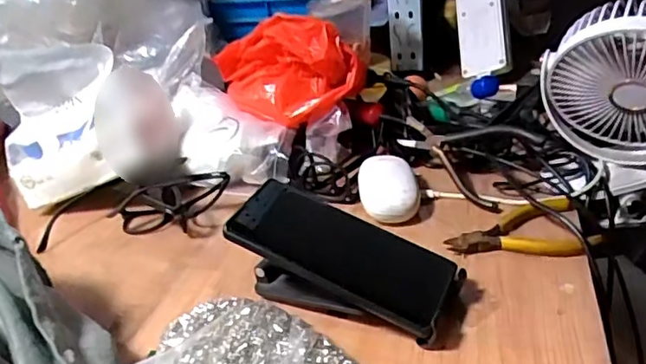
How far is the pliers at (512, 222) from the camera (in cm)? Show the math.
Edges: (443, 241), (603, 241)
Physical span across the view ≈ 13.6 cm
Span in the image = 603 - 443 = 160 px
Focal length ≈ 570 px
Distance from the camera = focal length × physical span / span in the image = 570 × 13.6 / 160 = 48.5 cm
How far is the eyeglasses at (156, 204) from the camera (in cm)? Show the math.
Edges: (48, 220), (220, 196)
Physical span across the view ≈ 16.9 cm
Span in the image = √((220 - 48)² + (220 - 196)²) = 174 px
Distance from the camera = focal length × physical span / span in the image = 570 × 16.9 / 174 = 55.4 cm
